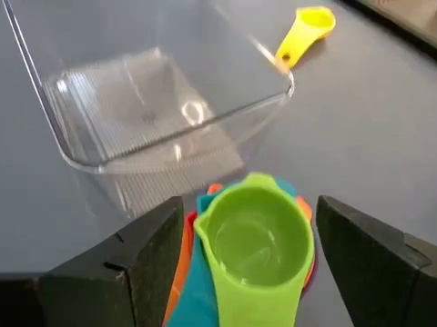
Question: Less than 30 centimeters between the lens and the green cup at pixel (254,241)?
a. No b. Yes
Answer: b

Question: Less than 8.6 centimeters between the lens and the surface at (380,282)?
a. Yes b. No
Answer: a

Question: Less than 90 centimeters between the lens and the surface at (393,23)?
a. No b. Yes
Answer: b

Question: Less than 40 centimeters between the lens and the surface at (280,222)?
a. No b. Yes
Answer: b

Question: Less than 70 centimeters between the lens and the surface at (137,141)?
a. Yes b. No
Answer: a

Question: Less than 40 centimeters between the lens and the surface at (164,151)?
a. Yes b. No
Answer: a

